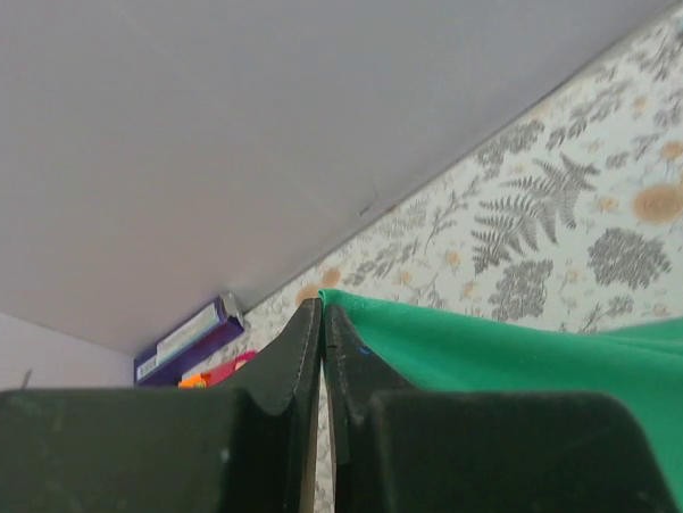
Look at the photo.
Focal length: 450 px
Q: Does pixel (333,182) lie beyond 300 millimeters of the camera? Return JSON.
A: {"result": true}
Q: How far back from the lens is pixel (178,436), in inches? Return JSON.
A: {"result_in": 1.2}
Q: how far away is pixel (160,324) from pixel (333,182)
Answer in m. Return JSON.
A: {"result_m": 0.323}
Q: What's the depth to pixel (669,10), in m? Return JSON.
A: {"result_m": 0.494}
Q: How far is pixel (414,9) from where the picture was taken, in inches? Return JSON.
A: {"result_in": 16.9}
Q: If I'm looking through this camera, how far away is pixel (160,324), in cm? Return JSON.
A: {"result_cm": 63.0}
